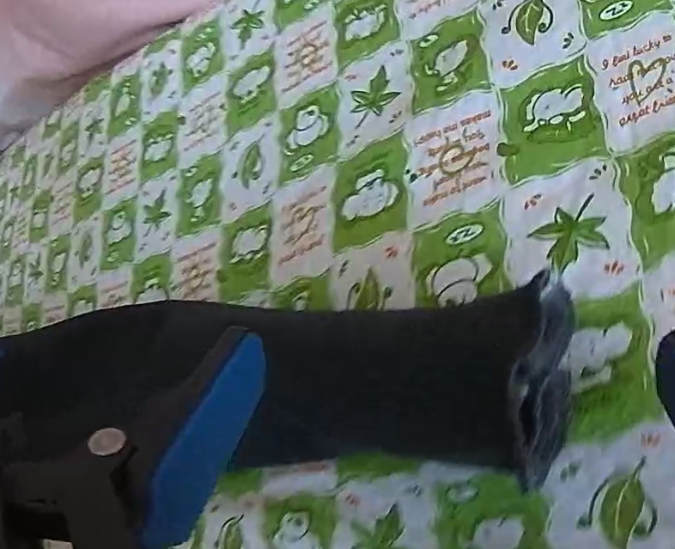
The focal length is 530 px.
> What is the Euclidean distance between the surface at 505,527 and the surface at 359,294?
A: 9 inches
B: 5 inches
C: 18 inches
B
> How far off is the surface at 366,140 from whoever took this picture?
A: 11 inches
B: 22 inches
A
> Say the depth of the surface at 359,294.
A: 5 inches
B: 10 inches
B
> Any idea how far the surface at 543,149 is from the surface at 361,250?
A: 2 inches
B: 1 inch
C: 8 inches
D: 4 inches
D
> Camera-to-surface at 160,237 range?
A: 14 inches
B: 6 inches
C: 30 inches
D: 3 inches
A
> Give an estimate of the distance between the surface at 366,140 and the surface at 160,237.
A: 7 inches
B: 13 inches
A
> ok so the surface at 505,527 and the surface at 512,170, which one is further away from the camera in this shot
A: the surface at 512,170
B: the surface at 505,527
A
